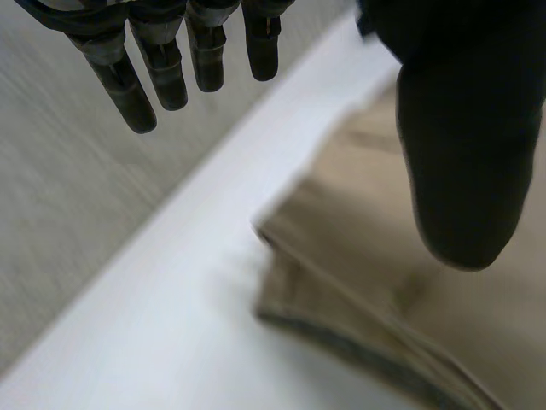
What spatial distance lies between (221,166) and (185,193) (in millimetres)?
80

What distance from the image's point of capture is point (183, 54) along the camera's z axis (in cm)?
60.5

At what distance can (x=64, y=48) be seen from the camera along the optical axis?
50.3cm

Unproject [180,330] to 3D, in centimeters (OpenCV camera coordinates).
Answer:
(-8.7, 11.4, 31.2)

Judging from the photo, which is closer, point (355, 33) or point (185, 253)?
point (185, 253)

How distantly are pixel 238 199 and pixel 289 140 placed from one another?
0.113 meters

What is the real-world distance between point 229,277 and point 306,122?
0.256m

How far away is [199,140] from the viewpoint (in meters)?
0.645

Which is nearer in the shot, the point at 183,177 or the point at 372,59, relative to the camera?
the point at 372,59

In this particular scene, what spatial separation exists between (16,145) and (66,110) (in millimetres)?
87

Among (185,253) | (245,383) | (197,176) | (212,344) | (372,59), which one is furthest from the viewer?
(197,176)

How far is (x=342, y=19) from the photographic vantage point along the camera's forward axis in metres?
0.790

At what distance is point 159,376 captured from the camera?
0.283 metres

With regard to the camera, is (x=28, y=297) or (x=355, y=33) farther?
(x=355, y=33)

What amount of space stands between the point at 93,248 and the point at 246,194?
30.6cm

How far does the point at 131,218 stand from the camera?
58.7cm

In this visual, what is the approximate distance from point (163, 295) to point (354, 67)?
0.421m

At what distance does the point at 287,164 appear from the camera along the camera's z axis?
1.376ft

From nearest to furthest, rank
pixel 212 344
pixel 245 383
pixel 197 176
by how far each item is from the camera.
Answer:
1. pixel 245 383
2. pixel 212 344
3. pixel 197 176

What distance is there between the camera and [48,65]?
0.494 meters

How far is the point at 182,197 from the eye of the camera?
0.579 metres

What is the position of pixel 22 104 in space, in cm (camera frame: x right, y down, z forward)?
(-36.4, -15.0, 48.1)

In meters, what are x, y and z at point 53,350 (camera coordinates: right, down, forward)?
(-0.300, 0.194, 0.452)
